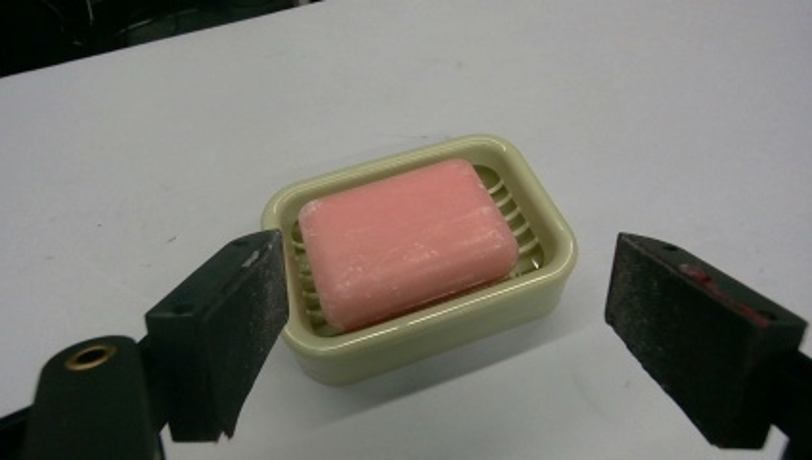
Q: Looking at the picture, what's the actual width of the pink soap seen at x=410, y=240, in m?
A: 0.052 meters
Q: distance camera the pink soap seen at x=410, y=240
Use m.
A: 0.156 meters
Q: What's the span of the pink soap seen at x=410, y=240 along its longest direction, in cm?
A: 7.5 centimeters
